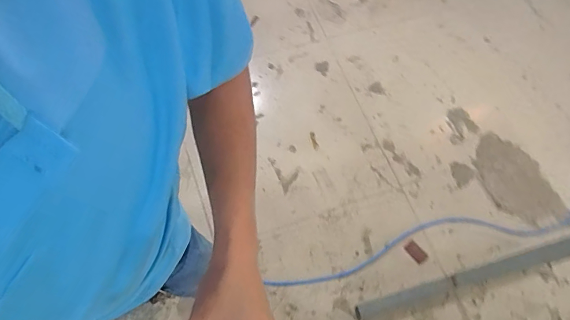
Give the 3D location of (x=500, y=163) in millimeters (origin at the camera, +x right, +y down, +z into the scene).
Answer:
(946, 16, 1721)

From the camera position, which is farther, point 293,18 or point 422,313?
point 293,18

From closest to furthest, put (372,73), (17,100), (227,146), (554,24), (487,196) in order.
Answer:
1. (17,100)
2. (227,146)
3. (487,196)
4. (372,73)
5. (554,24)

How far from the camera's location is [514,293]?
147.1 cm

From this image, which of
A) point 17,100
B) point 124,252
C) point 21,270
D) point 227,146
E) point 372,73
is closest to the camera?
point 17,100

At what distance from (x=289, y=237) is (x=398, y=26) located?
1.214 m

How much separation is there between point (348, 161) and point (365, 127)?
0.189 m

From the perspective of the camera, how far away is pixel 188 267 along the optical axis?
2.265ft

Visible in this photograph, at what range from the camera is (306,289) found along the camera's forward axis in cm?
144.2

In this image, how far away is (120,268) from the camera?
389mm

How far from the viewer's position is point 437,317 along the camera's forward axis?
144.0 centimetres

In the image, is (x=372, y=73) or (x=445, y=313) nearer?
(x=445, y=313)

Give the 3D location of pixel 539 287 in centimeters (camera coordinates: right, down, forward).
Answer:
(96.2, 48.5, 148.7)

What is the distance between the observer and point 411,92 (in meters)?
1.822

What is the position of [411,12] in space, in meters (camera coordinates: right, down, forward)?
(0.651, -0.758, 2.014)

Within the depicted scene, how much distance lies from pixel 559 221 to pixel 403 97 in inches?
32.37

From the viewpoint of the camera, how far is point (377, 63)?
1.870 metres

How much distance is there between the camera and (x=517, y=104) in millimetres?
1826

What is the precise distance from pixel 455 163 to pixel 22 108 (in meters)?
1.742

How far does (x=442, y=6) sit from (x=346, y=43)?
57.8 cm

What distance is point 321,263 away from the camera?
147.9 cm

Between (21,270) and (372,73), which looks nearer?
(21,270)

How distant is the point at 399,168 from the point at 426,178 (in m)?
0.120
